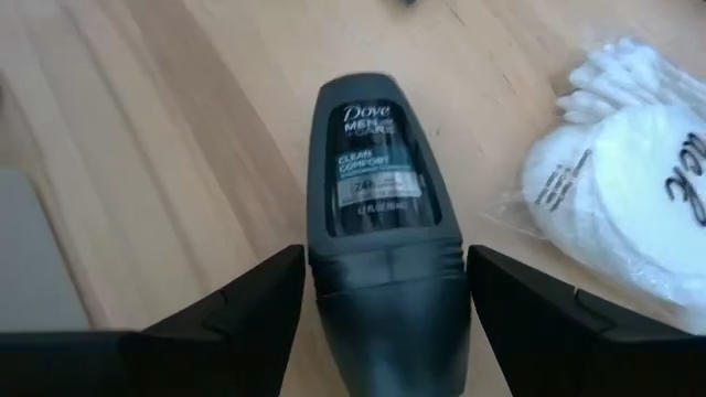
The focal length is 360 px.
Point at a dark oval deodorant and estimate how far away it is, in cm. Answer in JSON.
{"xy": [386, 253], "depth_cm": 9.2}
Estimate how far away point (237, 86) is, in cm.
15.2
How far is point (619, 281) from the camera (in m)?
0.117
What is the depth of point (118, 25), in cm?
16.1
